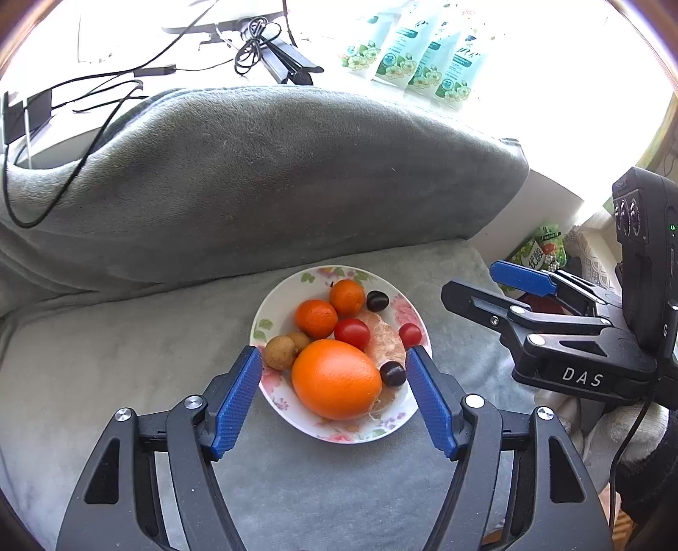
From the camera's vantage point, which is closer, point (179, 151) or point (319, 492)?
point (179, 151)

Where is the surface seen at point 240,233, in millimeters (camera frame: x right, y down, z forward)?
(-84, -42, 219)

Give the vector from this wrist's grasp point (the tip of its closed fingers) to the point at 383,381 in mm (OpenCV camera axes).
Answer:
(42, 51, 78)

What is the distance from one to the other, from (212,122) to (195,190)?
50 mm

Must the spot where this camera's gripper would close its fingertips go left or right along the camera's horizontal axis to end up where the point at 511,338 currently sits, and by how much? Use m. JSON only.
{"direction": "right", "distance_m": 0.079}

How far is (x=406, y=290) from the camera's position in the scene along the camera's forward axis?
330 millimetres

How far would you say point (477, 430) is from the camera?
0.192ft

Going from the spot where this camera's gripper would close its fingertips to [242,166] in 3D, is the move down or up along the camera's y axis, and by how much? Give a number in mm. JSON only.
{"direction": "up", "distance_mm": 114}

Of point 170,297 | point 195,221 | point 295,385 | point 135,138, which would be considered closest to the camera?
point 135,138

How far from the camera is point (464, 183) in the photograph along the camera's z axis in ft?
0.929

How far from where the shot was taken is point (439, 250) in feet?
1.291

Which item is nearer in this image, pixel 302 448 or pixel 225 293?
pixel 302 448

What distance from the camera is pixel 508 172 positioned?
28.5cm

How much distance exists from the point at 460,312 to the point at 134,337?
0.949 ft

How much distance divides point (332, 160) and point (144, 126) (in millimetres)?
146

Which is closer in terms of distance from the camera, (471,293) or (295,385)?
(471,293)

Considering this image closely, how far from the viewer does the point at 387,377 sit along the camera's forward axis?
0.205 metres

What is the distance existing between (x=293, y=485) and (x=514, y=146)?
0.501 metres

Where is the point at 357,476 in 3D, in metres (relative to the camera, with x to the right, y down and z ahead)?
(0.021, 0.183, 0.193)

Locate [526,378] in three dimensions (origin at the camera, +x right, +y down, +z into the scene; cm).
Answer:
(7.8, 3.9, 7.9)

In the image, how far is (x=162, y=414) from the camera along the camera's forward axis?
66 mm

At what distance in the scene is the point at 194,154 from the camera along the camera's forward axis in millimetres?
137

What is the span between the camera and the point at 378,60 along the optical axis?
0.260 metres

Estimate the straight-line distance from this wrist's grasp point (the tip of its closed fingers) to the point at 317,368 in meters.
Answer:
0.069

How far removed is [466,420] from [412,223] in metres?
0.293

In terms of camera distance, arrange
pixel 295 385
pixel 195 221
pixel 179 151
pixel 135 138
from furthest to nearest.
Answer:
pixel 295 385, pixel 195 221, pixel 179 151, pixel 135 138

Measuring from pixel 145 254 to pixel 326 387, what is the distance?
0.193 meters
